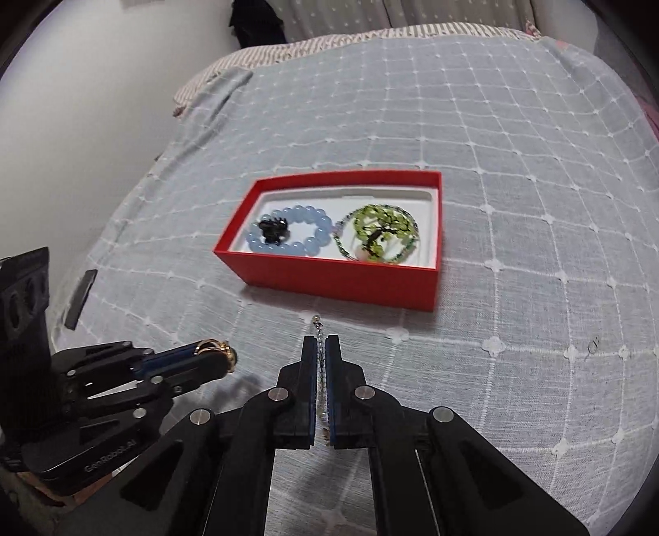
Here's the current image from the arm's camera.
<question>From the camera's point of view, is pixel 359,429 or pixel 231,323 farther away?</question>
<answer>pixel 231,323</answer>
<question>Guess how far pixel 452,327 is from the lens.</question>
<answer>163 millimetres.</answer>
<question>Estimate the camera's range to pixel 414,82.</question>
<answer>The camera is 431 millimetres from pixel 414,82.</answer>
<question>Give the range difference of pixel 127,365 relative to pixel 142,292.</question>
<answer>Something like -181 millimetres.</answer>
